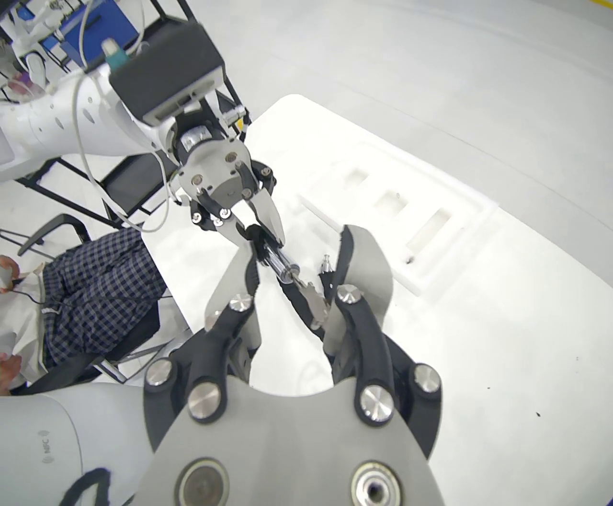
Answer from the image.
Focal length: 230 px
Which is more close to camera, the spot at (205, 152) or the spot at (326, 59)?
The spot at (205, 152)
Distance of the spot at (197, 11) from camera < 1 m?
No
Okay, the spot at (119, 41) versus the foam tray at (459, 211): which one's closer to the camera?
The foam tray at (459, 211)
